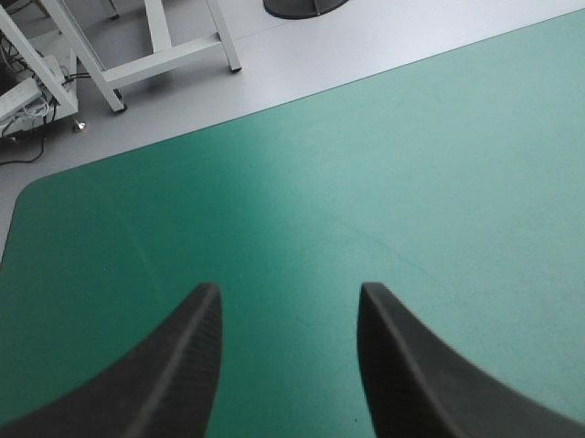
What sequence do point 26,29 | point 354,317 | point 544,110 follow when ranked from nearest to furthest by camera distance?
point 354,317
point 544,110
point 26,29

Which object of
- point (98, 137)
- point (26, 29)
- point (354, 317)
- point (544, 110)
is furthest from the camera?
point (26, 29)

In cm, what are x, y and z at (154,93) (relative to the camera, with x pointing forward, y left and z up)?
(212.8, 62.7, 48.4)

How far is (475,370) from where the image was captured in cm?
7.8

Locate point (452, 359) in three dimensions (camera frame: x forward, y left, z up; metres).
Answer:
(0.081, -0.029, -0.029)

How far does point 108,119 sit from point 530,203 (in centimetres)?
198.9

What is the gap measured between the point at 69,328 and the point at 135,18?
2706 millimetres

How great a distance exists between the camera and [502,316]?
36.3 cm

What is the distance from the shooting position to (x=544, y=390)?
324 millimetres

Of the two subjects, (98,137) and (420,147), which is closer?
(420,147)

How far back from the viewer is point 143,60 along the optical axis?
209.6cm

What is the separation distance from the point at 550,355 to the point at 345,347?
5.93 inches

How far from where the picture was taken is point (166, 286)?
44.8 cm

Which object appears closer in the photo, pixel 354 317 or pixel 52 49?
pixel 354 317

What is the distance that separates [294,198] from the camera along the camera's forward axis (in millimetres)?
488

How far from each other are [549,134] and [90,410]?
1.678 feet

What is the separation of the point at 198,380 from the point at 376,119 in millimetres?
479

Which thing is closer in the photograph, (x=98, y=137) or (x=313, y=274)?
(x=313, y=274)

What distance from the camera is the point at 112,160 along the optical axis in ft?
1.95

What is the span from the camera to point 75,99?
2.08m

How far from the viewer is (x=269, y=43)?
7.300 ft

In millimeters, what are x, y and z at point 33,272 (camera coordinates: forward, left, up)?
(497, 278, -83)

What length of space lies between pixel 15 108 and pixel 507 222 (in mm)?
2128
